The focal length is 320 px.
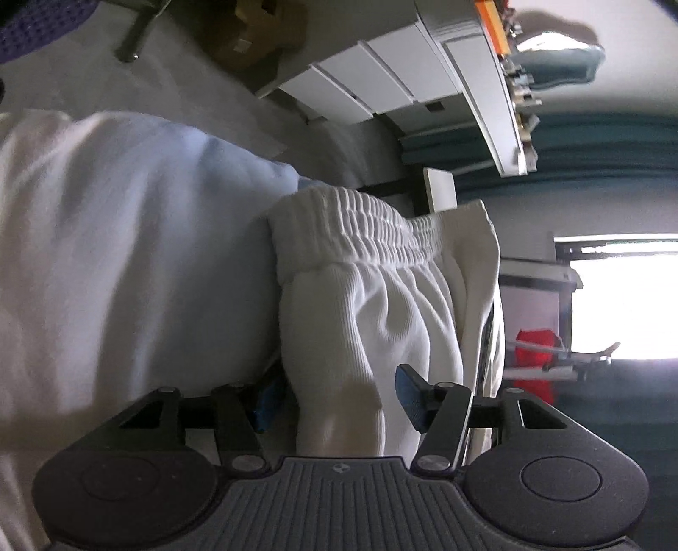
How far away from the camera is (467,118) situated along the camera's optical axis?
1579 millimetres

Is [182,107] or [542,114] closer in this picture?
[182,107]

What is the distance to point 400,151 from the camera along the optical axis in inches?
74.31

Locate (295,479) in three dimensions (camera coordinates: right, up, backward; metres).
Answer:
(-0.010, -0.037, -0.056)

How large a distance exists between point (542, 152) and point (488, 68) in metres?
1.004

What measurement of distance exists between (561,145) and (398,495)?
2.019 meters

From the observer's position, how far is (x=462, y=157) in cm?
165.2

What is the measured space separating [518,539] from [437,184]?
4.044ft

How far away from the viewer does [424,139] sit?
177.0 centimetres

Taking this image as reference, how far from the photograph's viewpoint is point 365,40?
0.668 m

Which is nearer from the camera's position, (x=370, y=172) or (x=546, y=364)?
(x=546, y=364)

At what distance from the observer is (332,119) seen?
1084 mm

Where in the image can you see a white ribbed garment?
[372,304]

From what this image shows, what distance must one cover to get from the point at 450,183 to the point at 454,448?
1.387m

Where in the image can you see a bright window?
[623,296]

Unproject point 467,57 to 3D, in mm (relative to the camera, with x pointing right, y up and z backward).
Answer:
(373, 707, -699)

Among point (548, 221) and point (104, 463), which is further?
point (548, 221)

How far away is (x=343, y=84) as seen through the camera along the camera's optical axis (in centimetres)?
87.0

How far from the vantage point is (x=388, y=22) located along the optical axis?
0.626 metres
